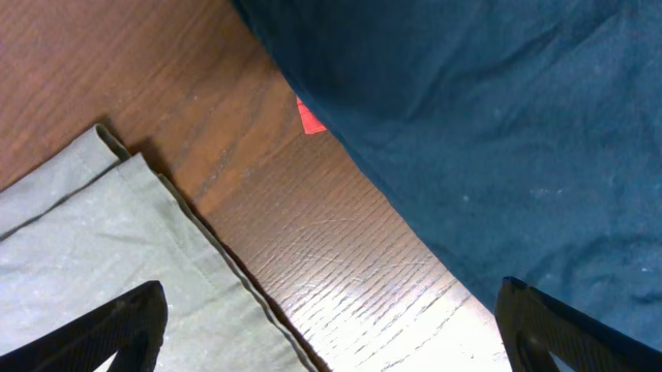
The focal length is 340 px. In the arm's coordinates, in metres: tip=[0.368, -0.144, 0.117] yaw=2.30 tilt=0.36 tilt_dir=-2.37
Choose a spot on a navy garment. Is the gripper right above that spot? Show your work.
Navy garment: at (486, 98)
Spot straight below the gripper: (331, 224)
Gap right in the picture ≈ 0.093 m
Gap up in the picture ≈ 0.080 m
Picture right, in the arm's axes = (cos(yaw), sin(yaw)) = (cos(2.30), sin(2.30)) = (-0.666, 0.746)
Picture up, in the arm's axes = (-sin(yaw), cos(yaw)) = (-0.746, -0.666)
Move = gap right × picture right + gap up × picture up = 0.093 × (-0.666, 0.746) + 0.080 × (-0.746, -0.666) = (-0.122, 0.016) m
Target = tip + move = (0.368, -0.144) + (-0.122, 0.016) = (0.246, -0.128) m
Distance to move = √((-0.122)² + 0.016²) = 0.123 m
Lined up (within 0.02 m)? 0.123 ≥ 0.02, so no
